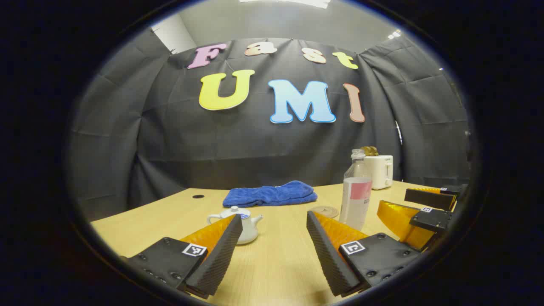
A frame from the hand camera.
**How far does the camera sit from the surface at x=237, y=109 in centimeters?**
Estimated at 71 cm.

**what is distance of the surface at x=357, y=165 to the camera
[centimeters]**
Roughly 23 cm.

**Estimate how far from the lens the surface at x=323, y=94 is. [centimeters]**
It's roughly 72 cm from the lens.

